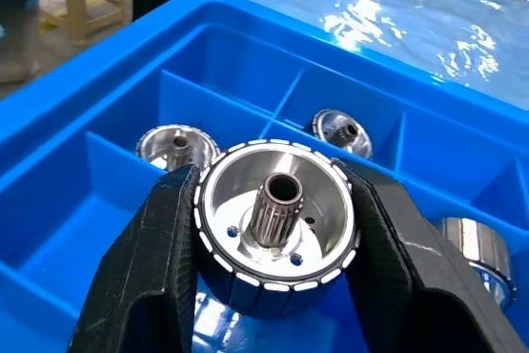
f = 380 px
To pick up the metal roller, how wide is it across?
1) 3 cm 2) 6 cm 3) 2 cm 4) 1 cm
1
